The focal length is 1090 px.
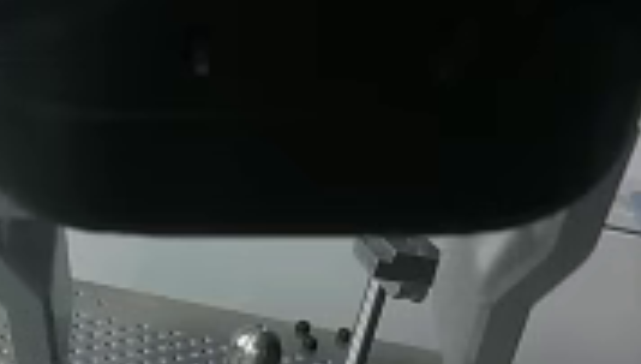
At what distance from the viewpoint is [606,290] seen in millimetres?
1273

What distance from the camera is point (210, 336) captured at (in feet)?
2.243

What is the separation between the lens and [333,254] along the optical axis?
122.2 centimetres

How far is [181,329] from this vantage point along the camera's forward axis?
680 mm

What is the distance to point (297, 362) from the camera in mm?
678

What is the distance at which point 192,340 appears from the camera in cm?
66.6

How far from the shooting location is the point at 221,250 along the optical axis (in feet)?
3.939
